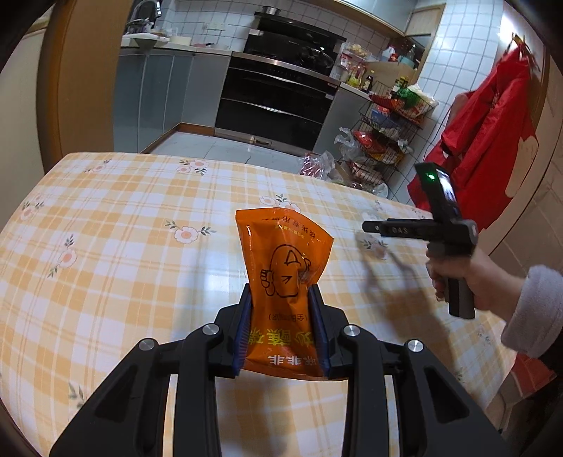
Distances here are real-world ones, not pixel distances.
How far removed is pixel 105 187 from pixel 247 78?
5.313 feet

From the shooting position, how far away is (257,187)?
0.384 m

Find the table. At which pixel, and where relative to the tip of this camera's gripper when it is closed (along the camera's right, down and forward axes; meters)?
(123, 218), offset (-0.212, -0.055, 0.108)

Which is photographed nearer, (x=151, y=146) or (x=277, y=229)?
(x=277, y=229)

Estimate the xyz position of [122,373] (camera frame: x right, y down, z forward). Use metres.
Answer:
(-0.054, 0.048, 0.047)

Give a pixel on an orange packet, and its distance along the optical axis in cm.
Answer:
[283, 281], 11.0 cm

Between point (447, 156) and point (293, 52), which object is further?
point (293, 52)

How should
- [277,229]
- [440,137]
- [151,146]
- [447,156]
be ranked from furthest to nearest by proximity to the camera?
[151,146] → [440,137] → [447,156] → [277,229]

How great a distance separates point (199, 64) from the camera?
125.2cm

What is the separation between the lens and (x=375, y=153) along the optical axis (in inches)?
49.54

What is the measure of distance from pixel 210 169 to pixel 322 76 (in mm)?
1581

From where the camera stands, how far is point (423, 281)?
335 mm

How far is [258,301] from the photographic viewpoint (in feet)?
0.354

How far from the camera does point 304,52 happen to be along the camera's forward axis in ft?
4.422

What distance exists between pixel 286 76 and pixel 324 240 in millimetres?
1772

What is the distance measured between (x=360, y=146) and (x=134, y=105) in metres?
1.405

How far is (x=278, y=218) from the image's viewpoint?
0.388ft

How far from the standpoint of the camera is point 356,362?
0.200 ft

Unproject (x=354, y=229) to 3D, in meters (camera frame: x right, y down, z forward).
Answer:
(0.137, -0.006, 0.379)
